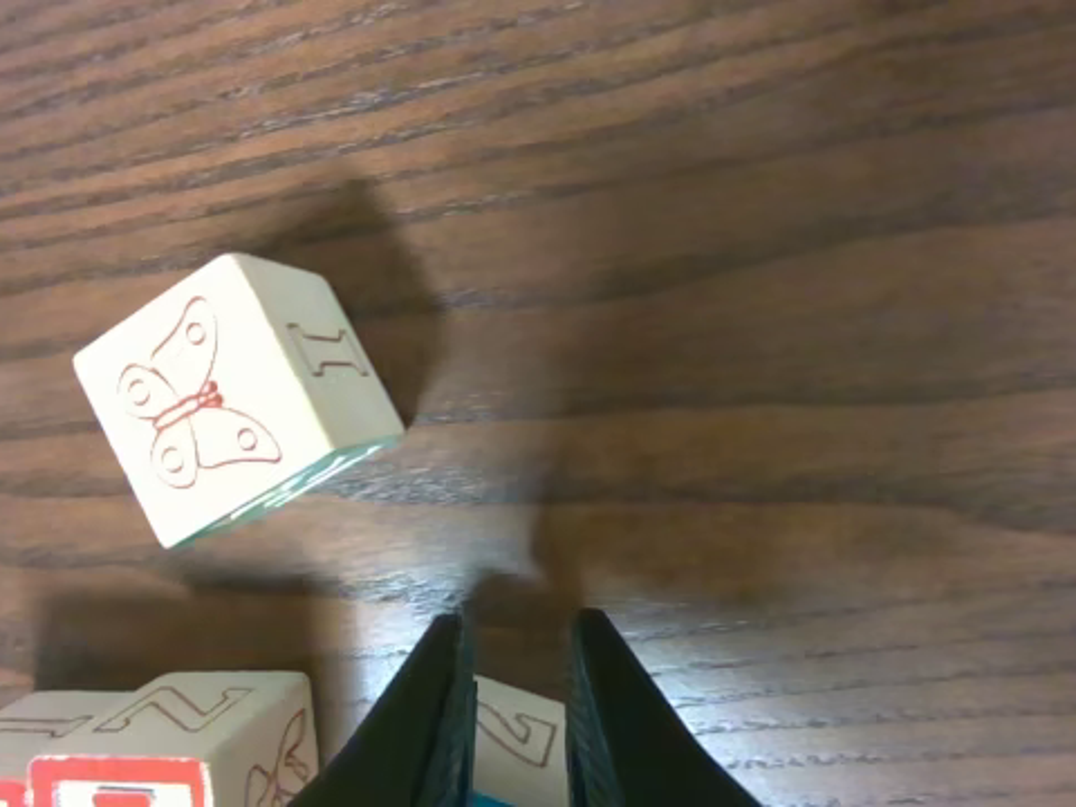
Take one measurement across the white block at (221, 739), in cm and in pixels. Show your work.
Actual size: about 3.8 cm
Endpoints: (66, 739), (314, 739)
Size in the image = 314 - 66 = 248 px
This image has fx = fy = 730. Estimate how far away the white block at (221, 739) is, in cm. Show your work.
Depth = focal length * actual size / size in the image = 730 * 3.8 / 248 = 11.2 cm
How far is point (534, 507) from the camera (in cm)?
11.9
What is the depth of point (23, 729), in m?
0.121
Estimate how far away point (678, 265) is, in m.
0.113
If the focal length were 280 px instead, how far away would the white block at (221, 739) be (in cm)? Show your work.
Depth = focal length * actual size / size in the image = 280 * 3.8 / 248 = 4.3 cm
